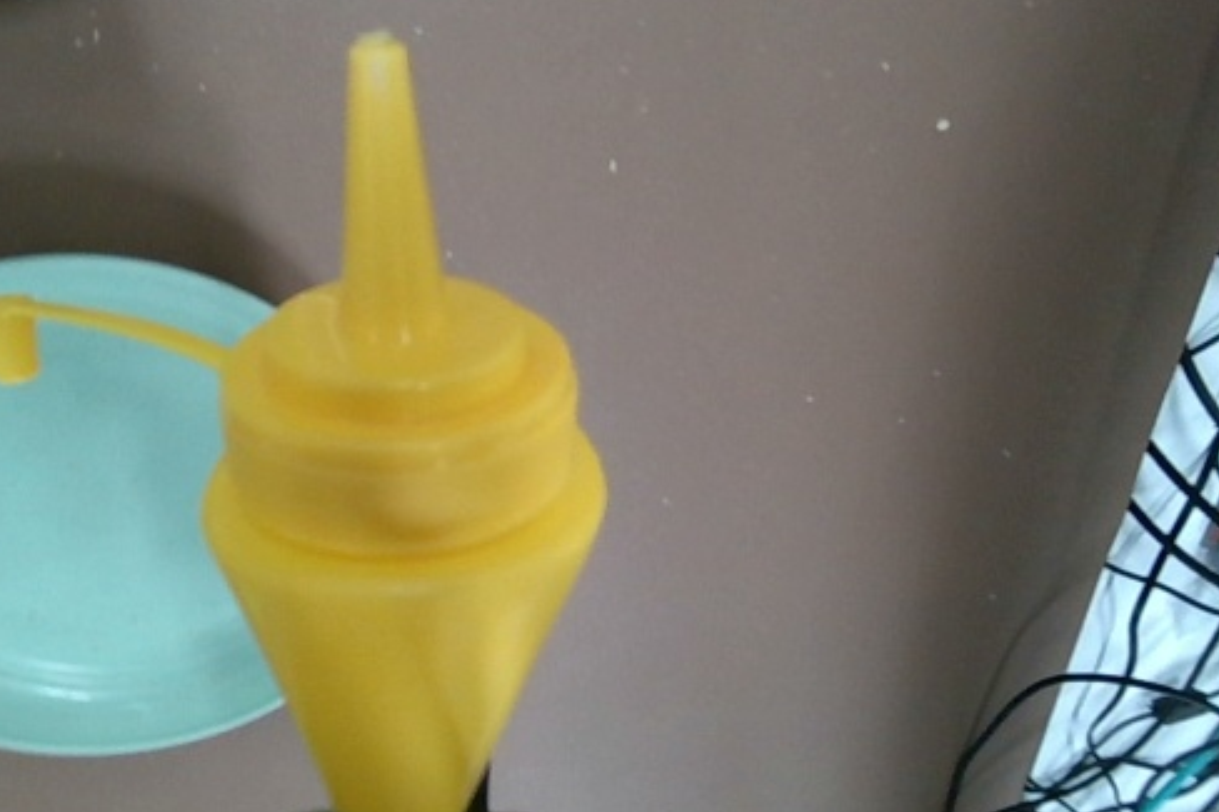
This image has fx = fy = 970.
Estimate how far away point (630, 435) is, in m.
0.385
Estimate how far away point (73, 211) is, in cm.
28.5
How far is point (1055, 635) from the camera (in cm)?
53.7
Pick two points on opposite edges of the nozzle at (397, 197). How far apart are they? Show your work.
True size ≈ 2.5 cm
Edge pixels: (345, 197), (428, 197)
Apparent size = 428 - 345 = 83 px
